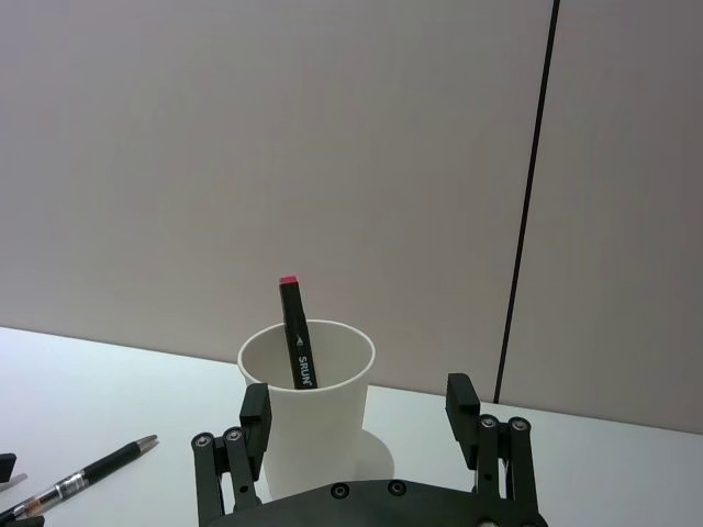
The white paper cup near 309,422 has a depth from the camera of 25 cm.
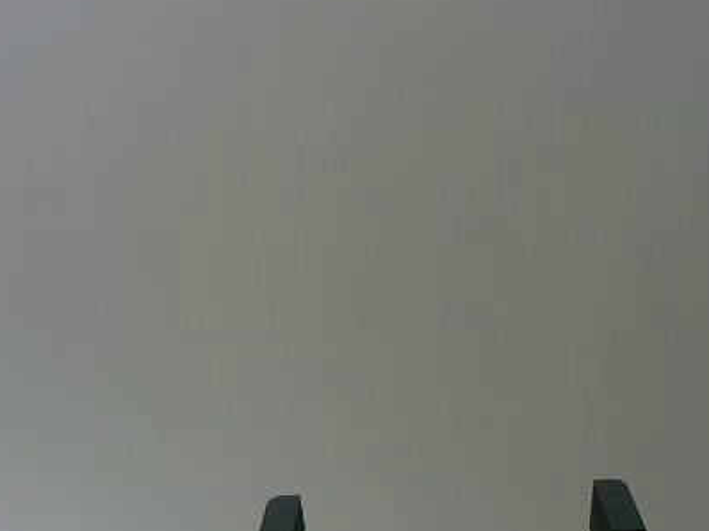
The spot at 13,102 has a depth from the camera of 40 cm.
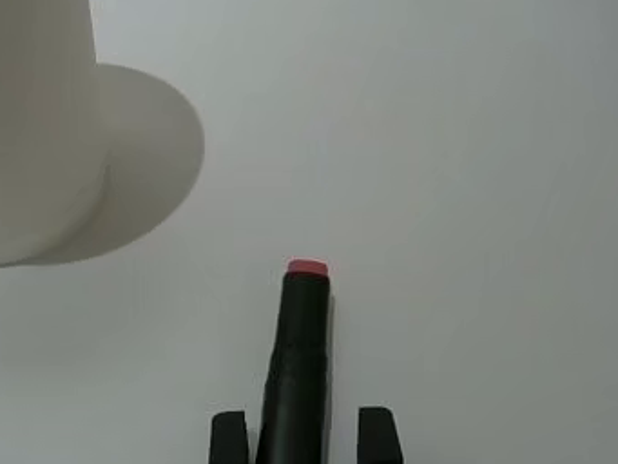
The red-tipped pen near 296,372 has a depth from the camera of 18 cm.
